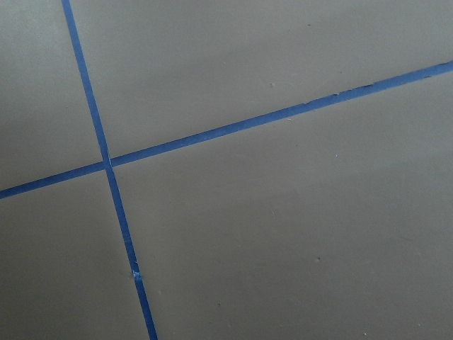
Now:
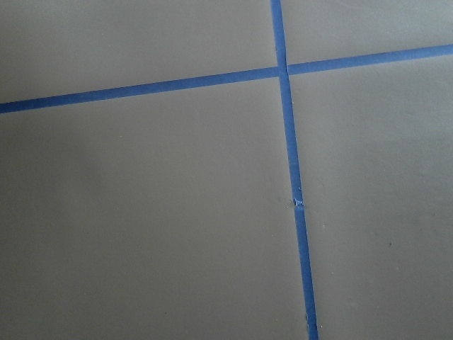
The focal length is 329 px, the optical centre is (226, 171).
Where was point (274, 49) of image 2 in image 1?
[98, 147]
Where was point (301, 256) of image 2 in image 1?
[146, 319]
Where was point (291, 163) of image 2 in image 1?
[126, 241]
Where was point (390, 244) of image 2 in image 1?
[219, 304]
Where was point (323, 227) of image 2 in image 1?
[160, 293]
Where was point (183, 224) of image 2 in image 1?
[51, 299]
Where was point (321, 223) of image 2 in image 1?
[158, 290]
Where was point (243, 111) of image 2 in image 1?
[82, 201]
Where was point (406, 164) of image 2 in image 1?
[221, 232]
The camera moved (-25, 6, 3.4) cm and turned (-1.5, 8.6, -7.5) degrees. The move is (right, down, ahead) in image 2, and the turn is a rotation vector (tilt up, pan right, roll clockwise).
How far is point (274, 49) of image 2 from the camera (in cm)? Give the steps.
Match in image 1: (98, 147)
Lens distortion: small
With the camera's turn undone = (98, 147) rotated by (1.5, -8.6, 7.5) degrees = (42, 115)
Disparity in x = 42 - 274 = -232 px
Pixels from centre = 42 - 226 = -184 px
Depth = (focal length * move right - pixels from centre * move ahead) / disparity = (329 * (-25) - (-184) * 3.4) / (-232) = (-8225 - (-625.6)) / (-232) = -7599.4 / (-232) = 32.8 cm
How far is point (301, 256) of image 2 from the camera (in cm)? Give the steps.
Match in image 1: (146, 319)
Lens distortion: small
With the camera's turn undone = (146, 319) rotated by (1.5, -8.6, 7.5) degrees = (73, 301)
Disparity in x = 73 - 301 = -228 px
Pixels from centre = 73 - 226 = -153 px
Depth = (focal length * move right - pixels from centre * move ahead) / disparity = (329 * (-25) - (-153) * 3.4) / (-228) = (-8225 - (-520.2)) / (-228) = -7704.8 / (-228) = 33.8 cm
